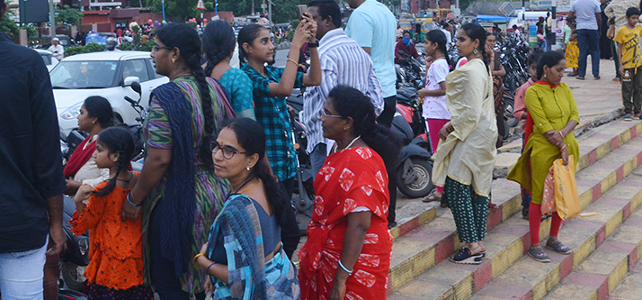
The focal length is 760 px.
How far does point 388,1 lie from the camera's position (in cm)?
5672

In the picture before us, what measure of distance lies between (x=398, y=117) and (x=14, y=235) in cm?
436

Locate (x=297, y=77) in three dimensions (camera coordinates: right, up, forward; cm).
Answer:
(-14, 42, 442)

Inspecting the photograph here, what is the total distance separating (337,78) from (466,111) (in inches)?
38.0

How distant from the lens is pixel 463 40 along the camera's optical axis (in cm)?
507

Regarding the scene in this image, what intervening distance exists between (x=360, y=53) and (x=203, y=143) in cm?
159

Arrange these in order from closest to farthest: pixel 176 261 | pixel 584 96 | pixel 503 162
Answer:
1. pixel 176 261
2. pixel 503 162
3. pixel 584 96

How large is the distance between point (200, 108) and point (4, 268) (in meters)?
1.01

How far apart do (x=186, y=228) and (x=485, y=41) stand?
2.72 metres

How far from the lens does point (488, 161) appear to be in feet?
16.3

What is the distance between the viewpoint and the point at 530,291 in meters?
5.09

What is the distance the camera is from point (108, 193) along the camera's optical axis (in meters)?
3.64

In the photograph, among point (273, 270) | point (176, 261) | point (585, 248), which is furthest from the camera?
point (585, 248)

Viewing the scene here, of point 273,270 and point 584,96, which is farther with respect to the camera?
point 584,96

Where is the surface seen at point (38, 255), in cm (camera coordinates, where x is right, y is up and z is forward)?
(-104, -39, 285)

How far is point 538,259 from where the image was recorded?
18.2 feet

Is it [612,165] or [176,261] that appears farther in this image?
[612,165]

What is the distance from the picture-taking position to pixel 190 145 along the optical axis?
330 centimetres

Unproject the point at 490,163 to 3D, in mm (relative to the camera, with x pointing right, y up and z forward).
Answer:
(1117, -89, 4978)

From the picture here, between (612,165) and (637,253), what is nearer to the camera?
(637,253)

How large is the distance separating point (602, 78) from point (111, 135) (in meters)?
12.0

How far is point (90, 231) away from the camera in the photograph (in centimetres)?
372

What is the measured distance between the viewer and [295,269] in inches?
119
